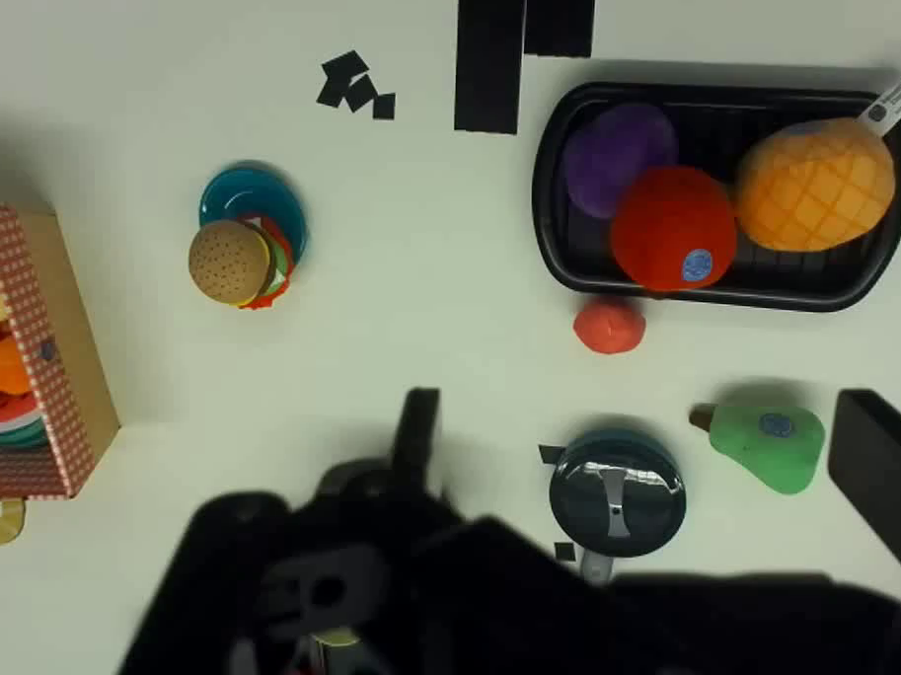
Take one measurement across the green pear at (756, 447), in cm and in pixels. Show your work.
Actual size ≈ 5.3 cm
Endpoints: (756, 477), (758, 407)
Size in the image = √((758 − 756)² + (477 − 407)²) = 70 px
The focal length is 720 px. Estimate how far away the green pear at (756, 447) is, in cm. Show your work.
Depth = focal length × actual size ÷ size in the image = 720 × 5.3 ÷ 70 = 54.5 cm
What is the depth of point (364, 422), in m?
0.668
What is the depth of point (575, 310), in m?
0.590
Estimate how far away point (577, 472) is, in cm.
60.5
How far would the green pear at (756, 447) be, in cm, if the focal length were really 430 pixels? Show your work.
Depth = focal length × actual size ÷ size in the image = 430 × 5.3 ÷ 70 = 32.6 cm
